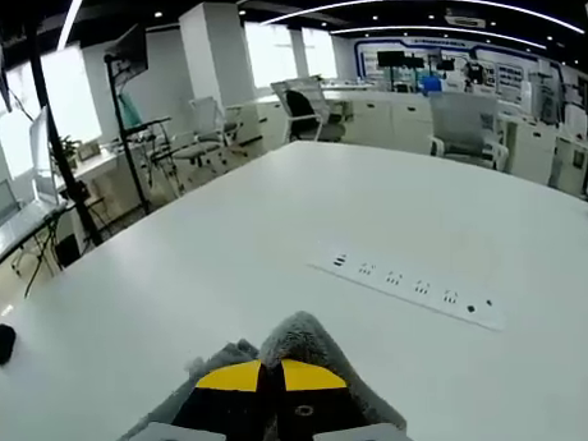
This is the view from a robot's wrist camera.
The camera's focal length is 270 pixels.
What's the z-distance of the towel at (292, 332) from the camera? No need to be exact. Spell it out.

twelve centimetres

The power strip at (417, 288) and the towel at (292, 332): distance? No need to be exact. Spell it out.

twenty-six centimetres

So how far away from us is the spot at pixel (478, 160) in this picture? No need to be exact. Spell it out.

one hundred seventy-four centimetres

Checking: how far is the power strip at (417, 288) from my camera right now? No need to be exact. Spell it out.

thirty-two centimetres

